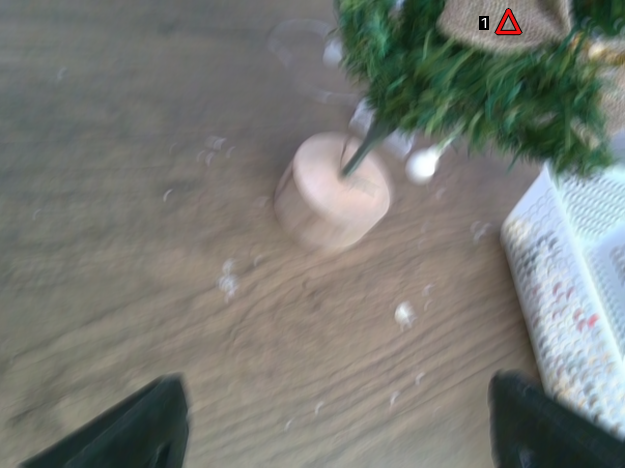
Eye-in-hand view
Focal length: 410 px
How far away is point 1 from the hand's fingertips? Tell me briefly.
Distance is 16.8 centimetres.
